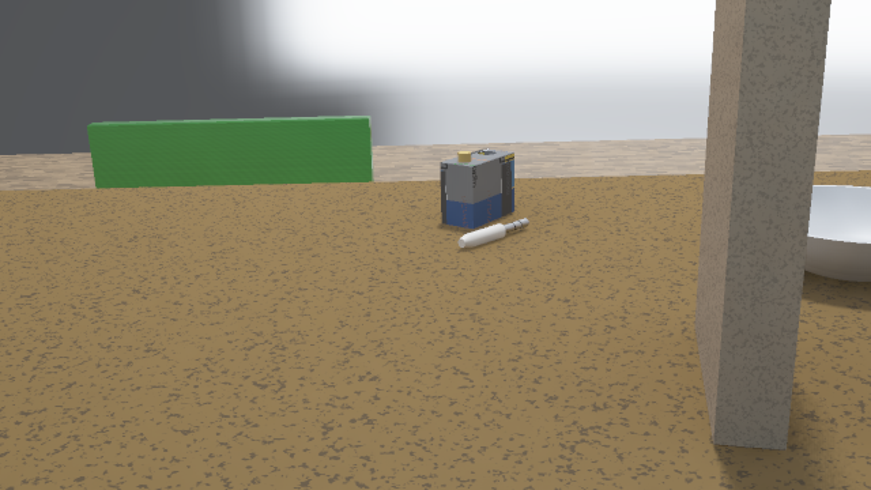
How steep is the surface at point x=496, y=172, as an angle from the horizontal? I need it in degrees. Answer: 90
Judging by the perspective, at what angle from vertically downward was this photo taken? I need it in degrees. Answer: 73
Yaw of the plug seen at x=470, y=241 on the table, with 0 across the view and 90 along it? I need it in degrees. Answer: 44
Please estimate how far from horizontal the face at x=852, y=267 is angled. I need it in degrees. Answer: 45
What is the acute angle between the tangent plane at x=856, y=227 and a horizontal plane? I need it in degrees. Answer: 38
